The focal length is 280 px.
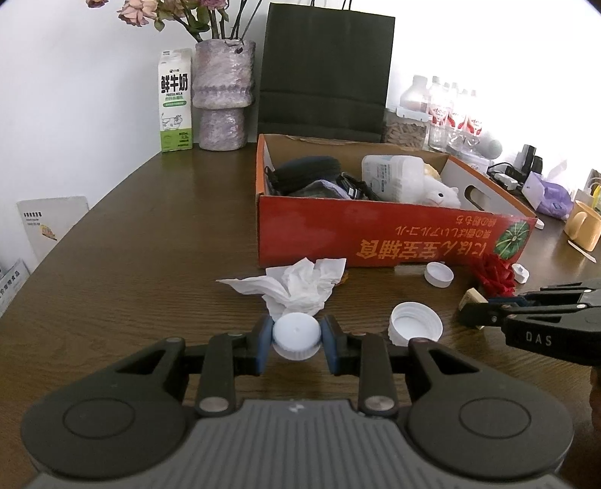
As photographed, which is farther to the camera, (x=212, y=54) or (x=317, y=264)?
(x=212, y=54)

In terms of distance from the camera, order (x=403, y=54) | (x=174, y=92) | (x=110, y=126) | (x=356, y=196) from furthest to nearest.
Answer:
(x=110, y=126), (x=403, y=54), (x=174, y=92), (x=356, y=196)

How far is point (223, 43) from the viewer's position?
425mm

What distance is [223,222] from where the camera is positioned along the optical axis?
316 millimetres

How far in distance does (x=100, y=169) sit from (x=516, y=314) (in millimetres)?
937

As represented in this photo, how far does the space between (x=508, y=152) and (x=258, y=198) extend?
0.86 meters

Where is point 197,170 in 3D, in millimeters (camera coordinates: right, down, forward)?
(-179, -130, 460)

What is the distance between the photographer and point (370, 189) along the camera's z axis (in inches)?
14.46

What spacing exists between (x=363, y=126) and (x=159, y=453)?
1.952 feet

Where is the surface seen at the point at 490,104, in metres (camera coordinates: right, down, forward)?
(0.537, -0.401, 0.594)

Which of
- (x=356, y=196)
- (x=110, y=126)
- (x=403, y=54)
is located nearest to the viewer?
(x=356, y=196)

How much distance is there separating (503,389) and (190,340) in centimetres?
18.7

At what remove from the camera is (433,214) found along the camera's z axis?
0.23 metres

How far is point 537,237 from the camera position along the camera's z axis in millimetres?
377

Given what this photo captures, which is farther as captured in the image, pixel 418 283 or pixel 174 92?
pixel 174 92

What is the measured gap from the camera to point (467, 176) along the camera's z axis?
0.39m

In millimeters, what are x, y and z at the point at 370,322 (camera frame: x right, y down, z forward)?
(54, 60, 209)

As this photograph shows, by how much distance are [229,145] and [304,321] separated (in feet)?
1.70

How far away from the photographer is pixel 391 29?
41.7 cm

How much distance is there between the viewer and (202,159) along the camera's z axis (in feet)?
1.68

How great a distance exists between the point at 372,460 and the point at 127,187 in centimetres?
47.7

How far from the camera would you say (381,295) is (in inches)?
9.25

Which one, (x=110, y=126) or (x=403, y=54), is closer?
(x=403, y=54)
